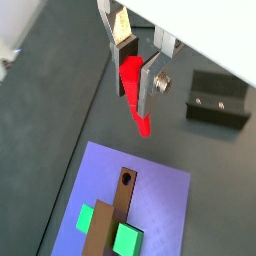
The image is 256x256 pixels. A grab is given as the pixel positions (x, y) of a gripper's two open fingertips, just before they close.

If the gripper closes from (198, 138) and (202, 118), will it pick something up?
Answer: No

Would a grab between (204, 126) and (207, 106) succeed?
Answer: Yes

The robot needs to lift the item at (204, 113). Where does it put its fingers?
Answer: [[210, 103], [215, 132]]

